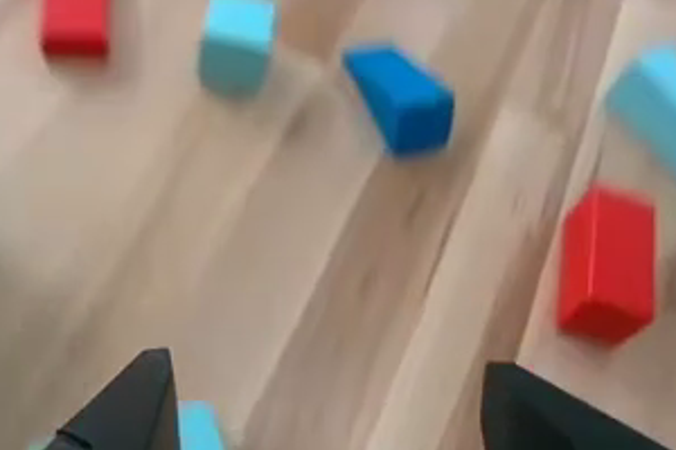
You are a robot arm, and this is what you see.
Is the red block at pixel <611, 232> too big across to fit between gripper fingers set to 2 centimetres?
(A) Yes
(B) No
Answer:
(A)
To be horizontally centred in the wrist-camera photo, does the red block at pixel <611, 232> need to move right or left?
(A) right
(B) left
Answer:
(B)
